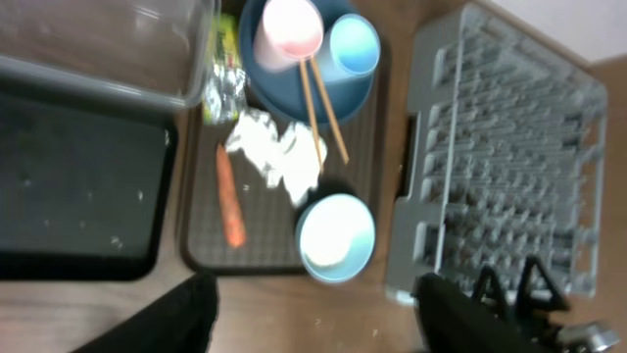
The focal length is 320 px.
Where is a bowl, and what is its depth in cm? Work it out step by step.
Location: (336, 230)
Edges: (300, 253), (374, 224)
Span in the image = √((374 - 300)² + (253 - 224)²) = 79 px
Actual span ≈ 11.6 cm
Distance = focal length · actual span / span in the image = 320 · 11.6 / 79 = 47.0 cm
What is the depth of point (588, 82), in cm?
66.4
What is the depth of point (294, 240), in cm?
46.1
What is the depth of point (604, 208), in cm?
77.3
